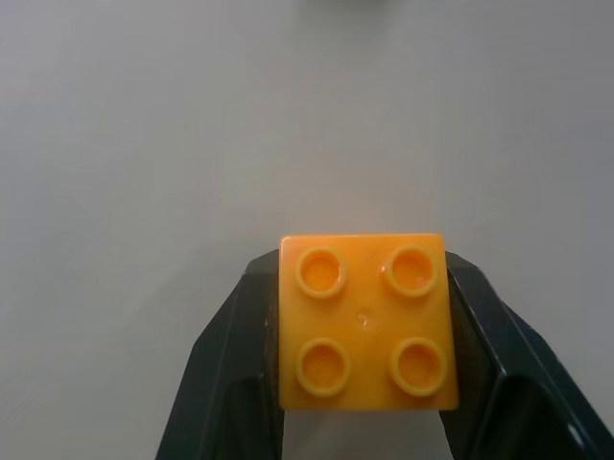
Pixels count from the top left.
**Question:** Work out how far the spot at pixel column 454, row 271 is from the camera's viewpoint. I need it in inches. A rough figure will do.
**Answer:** 3in.

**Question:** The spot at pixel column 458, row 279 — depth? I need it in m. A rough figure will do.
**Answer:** 0.07m.

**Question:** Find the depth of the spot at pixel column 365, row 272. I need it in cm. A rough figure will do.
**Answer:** 7cm.

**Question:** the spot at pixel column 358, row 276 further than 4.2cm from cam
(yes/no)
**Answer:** Yes.

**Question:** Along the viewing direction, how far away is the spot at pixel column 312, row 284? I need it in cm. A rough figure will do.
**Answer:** 8cm.

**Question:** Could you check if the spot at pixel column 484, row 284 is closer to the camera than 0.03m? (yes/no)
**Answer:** No.

